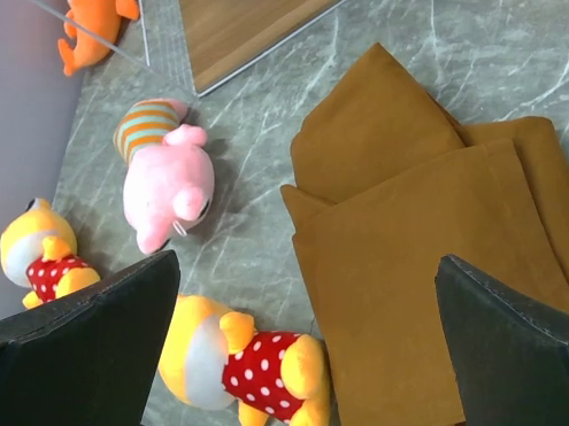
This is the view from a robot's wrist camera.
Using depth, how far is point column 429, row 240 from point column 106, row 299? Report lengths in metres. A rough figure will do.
0.26

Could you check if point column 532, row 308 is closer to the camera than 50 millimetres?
Nope.

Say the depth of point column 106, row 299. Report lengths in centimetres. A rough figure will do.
11

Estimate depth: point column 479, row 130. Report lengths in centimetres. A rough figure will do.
34

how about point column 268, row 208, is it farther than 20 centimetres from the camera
Yep.

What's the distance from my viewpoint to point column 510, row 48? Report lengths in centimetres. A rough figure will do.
38

